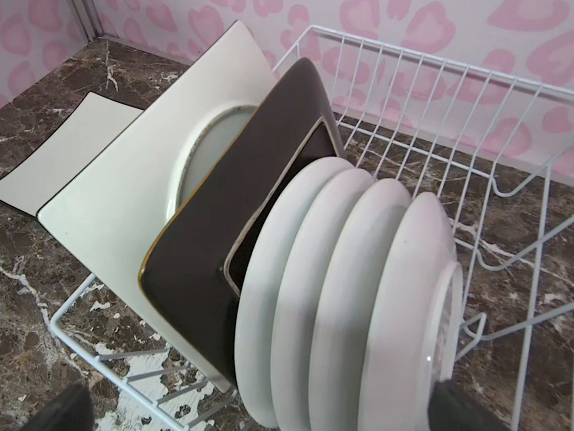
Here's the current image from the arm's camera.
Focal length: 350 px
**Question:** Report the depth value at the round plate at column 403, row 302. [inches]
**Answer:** 8

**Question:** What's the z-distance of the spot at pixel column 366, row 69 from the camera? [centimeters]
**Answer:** 52

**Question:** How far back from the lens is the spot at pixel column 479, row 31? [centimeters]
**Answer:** 43

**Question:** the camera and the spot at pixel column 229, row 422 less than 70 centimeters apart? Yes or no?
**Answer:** Yes.

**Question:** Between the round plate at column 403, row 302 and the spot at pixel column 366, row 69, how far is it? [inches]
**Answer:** 16

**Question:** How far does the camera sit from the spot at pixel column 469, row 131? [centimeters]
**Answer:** 52

